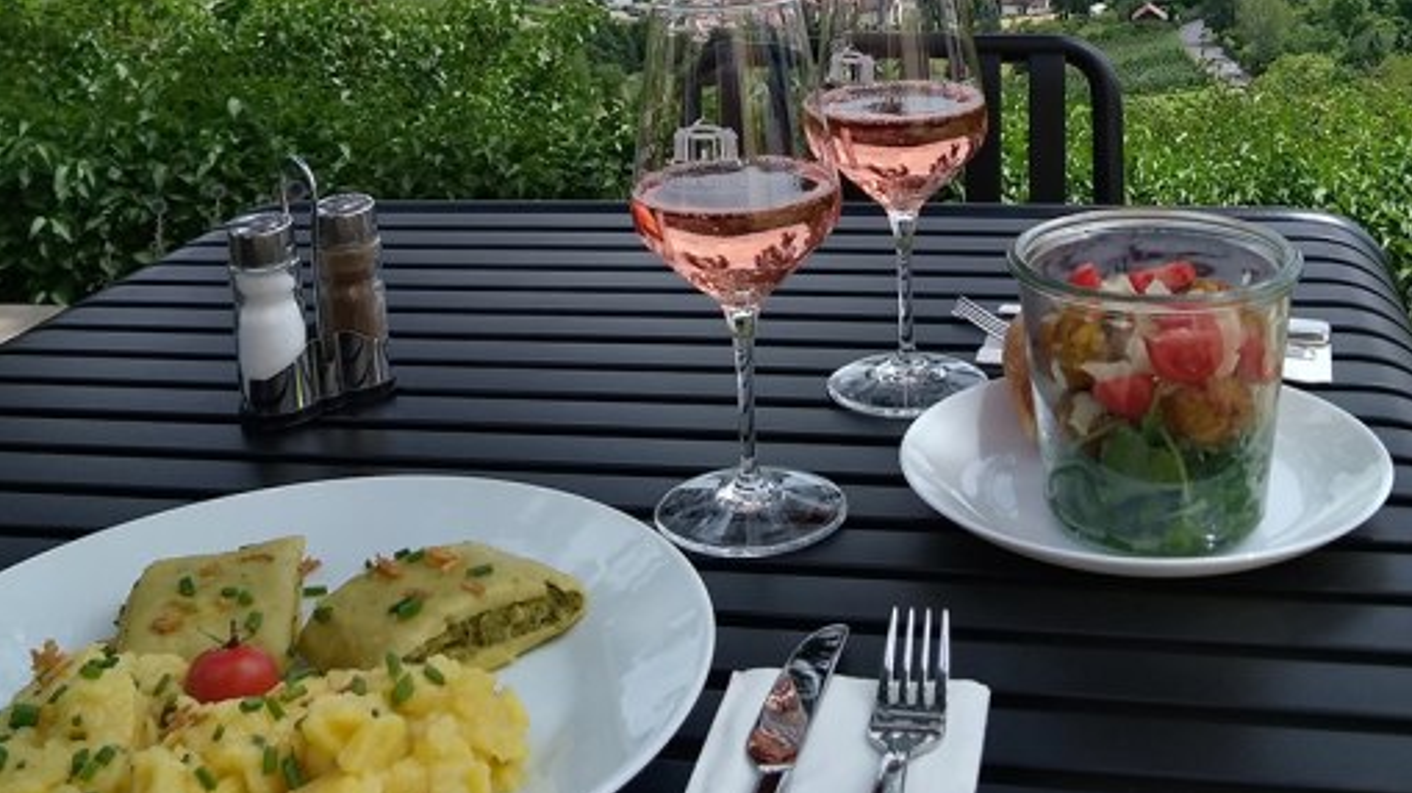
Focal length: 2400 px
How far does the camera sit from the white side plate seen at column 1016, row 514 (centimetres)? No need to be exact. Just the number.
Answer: 102
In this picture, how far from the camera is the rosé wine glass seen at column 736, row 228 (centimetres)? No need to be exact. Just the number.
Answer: 103
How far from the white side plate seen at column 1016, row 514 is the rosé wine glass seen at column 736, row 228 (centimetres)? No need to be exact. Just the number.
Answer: 17
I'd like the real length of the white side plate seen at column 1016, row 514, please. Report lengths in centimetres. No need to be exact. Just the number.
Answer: 21
